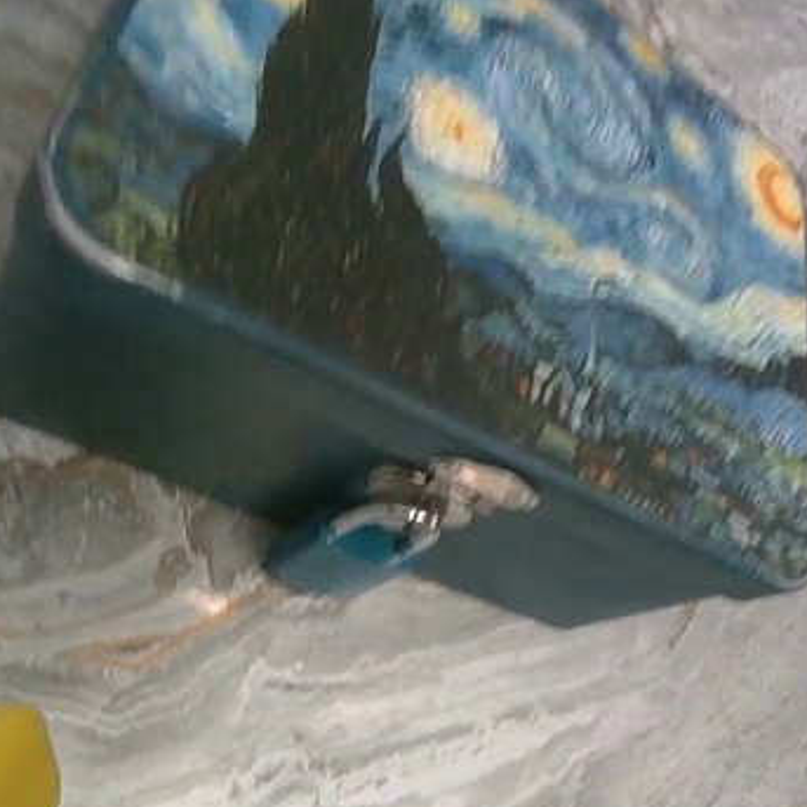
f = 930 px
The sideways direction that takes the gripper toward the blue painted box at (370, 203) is left.
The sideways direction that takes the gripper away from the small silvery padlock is right.
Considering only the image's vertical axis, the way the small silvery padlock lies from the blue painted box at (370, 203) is down.
